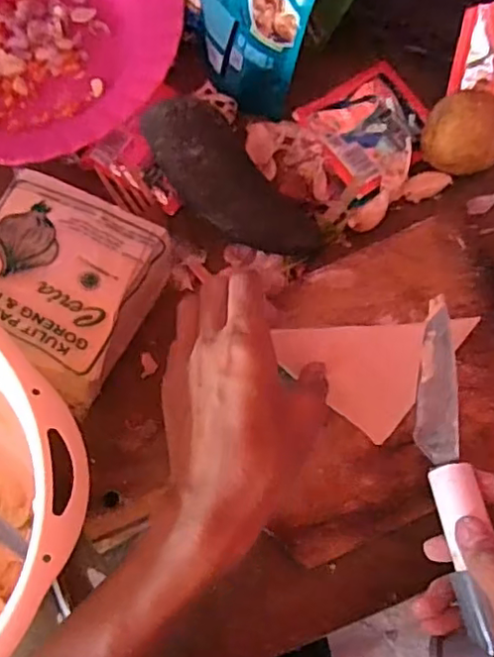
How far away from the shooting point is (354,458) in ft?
1.169

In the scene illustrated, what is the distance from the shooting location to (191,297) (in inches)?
13.49

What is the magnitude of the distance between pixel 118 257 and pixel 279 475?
171mm

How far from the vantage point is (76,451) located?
28.0 cm

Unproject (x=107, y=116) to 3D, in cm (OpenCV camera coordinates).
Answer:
(-9.6, -13.8, 43.5)

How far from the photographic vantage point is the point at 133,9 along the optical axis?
1.572ft

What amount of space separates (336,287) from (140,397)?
0.470 ft

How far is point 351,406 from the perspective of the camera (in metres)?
0.363

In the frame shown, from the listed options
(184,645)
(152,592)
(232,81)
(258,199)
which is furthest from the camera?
(232,81)

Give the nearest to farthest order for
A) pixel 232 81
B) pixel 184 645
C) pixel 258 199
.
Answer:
1. pixel 184 645
2. pixel 258 199
3. pixel 232 81

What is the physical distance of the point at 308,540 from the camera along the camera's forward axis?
342mm

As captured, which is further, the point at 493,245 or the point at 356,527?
the point at 493,245

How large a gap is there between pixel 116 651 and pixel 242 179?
0.919 feet

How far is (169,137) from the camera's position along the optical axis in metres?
0.402

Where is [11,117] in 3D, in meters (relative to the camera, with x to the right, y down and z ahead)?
(-0.169, -0.145, 0.453)

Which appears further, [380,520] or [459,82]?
[459,82]

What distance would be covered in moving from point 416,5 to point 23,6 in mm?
282

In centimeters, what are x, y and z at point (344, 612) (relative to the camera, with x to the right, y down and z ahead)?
(5.9, 17.0, 33.5)

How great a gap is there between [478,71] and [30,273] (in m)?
0.319

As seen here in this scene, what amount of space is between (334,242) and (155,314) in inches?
5.05

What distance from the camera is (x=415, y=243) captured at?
40.6 cm

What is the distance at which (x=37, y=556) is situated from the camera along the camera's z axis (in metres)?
0.252

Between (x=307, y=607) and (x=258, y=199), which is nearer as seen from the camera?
(x=307, y=607)
